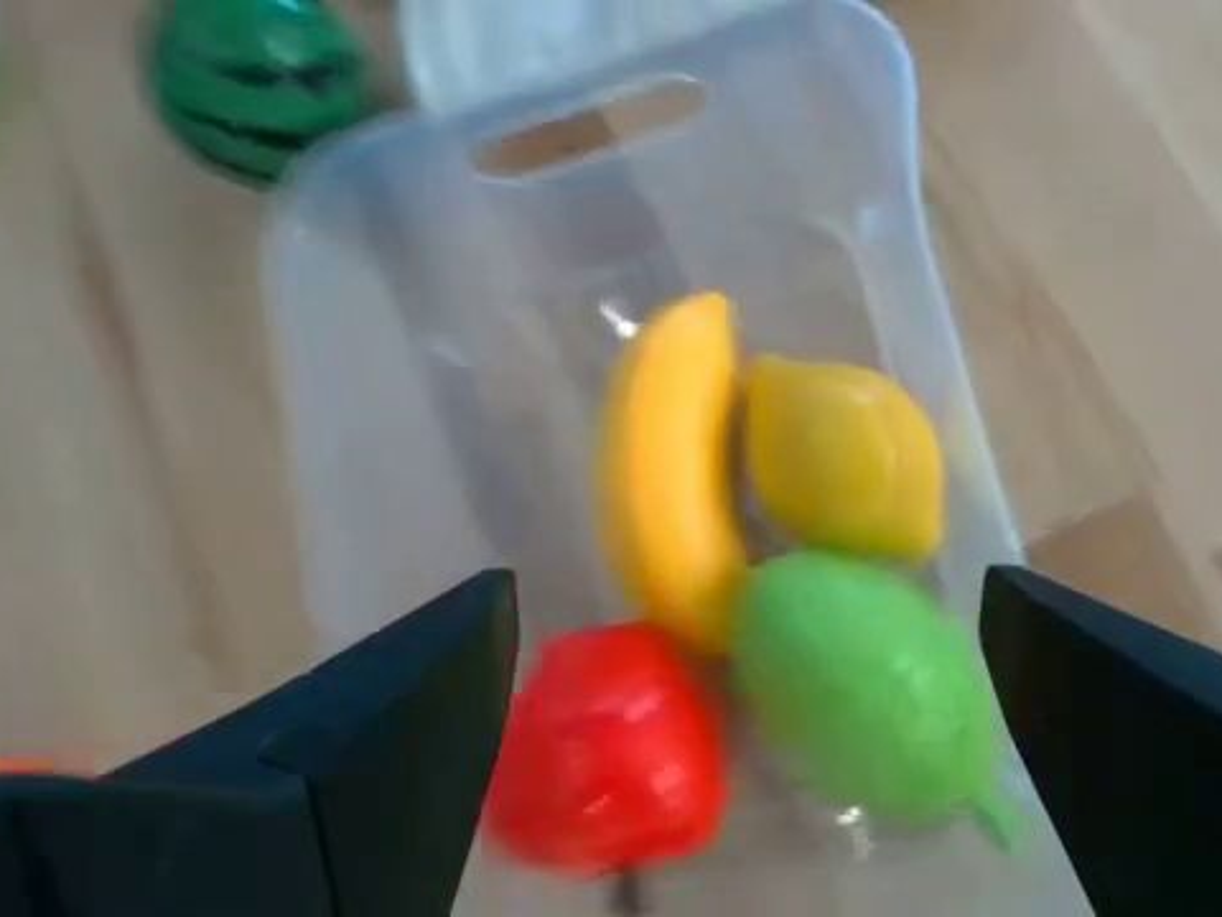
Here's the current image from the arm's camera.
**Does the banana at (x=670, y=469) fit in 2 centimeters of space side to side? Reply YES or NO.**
NO.

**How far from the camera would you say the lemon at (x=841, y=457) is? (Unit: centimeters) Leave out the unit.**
18.5

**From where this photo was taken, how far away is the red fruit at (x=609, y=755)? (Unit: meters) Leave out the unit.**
0.179

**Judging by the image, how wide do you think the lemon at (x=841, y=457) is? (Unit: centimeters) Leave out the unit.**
4.6

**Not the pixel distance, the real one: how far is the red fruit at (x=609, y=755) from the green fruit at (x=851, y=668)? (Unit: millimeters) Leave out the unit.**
55

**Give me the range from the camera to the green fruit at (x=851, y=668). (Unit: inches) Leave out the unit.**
6.7

